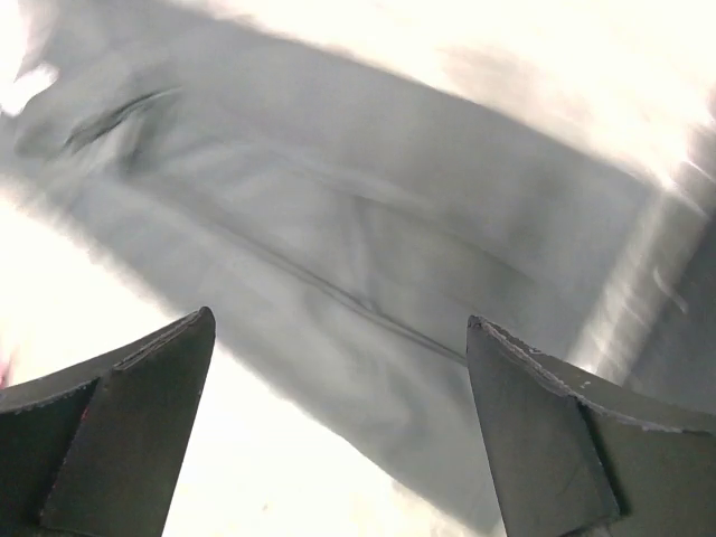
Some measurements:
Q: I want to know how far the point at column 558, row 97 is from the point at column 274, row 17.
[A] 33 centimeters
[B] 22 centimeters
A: [B] 22 centimeters
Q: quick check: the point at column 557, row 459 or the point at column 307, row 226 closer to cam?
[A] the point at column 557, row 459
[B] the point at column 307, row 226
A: [A] the point at column 557, row 459
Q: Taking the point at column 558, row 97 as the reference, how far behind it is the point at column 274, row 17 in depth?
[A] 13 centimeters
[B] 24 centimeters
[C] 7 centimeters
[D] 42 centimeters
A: [C] 7 centimeters
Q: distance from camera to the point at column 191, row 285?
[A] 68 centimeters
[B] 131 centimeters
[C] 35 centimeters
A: [C] 35 centimeters
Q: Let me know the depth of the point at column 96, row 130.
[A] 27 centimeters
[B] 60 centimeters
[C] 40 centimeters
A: [C] 40 centimeters
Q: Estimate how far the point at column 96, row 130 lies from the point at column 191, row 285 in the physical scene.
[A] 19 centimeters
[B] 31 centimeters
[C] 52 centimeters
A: [A] 19 centimeters
